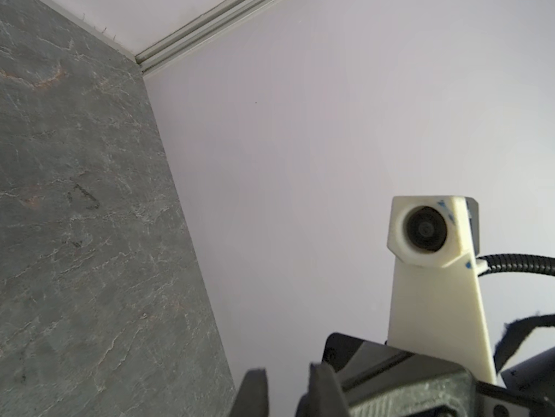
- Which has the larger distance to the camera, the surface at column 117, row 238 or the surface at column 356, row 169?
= surface at column 356, row 169
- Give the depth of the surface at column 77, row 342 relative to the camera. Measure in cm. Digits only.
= 39.6
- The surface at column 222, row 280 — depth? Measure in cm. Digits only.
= 72.5
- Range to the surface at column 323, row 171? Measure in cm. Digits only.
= 68.4
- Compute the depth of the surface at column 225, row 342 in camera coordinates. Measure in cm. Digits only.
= 71.9
